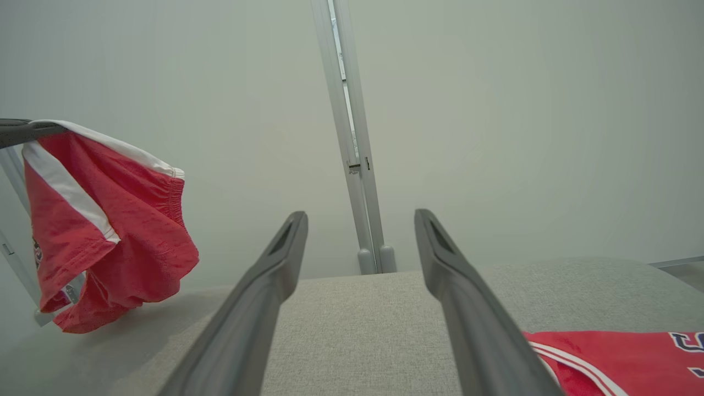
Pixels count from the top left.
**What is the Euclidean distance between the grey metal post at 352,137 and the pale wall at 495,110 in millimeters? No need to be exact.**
292 millimetres

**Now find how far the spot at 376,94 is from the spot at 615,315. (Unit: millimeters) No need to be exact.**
495 millimetres

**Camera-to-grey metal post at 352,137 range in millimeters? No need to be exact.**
579 millimetres

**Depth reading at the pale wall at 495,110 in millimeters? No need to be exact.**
532 millimetres

